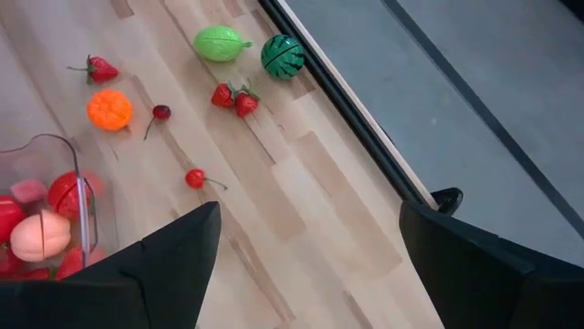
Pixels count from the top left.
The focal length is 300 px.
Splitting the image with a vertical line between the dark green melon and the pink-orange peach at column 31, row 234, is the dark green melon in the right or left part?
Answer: Right.
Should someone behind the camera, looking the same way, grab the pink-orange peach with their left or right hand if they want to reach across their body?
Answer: Right.
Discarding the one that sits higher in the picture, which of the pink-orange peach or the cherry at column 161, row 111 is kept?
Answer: The pink-orange peach.
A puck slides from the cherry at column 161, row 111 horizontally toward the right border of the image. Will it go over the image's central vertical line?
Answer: Yes.
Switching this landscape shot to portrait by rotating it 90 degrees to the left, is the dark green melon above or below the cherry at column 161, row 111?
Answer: Above.
